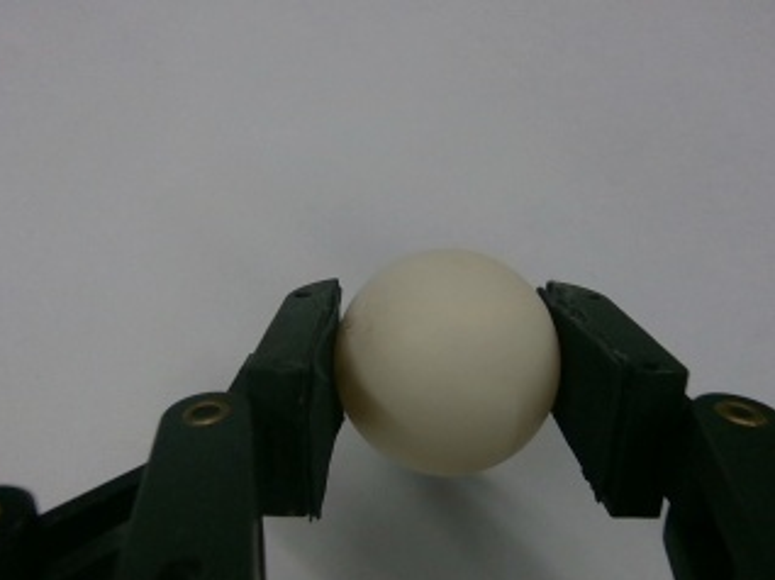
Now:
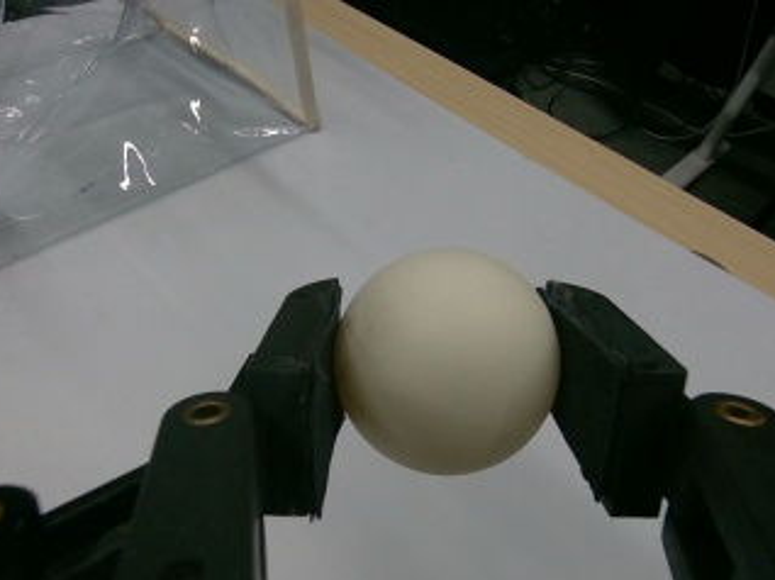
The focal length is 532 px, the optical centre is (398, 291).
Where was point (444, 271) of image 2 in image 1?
moved
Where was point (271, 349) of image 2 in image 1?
on the gripper
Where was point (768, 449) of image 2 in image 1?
on the gripper
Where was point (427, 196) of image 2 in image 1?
out of view
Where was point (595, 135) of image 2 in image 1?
out of view
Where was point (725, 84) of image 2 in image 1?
out of view
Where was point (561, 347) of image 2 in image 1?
on the gripper
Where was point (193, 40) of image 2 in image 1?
out of view
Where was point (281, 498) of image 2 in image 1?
on the gripper
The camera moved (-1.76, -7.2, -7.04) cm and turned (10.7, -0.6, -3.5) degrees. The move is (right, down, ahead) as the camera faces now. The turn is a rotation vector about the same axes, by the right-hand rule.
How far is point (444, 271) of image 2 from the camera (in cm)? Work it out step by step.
In image 1: it moved, so can't triangulate
Estimated depth ≈ 8.8 cm
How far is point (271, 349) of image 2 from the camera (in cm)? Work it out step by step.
In image 1: it moves with the camera, so can't triangulate
Estimated depth ≈ 7.7 cm
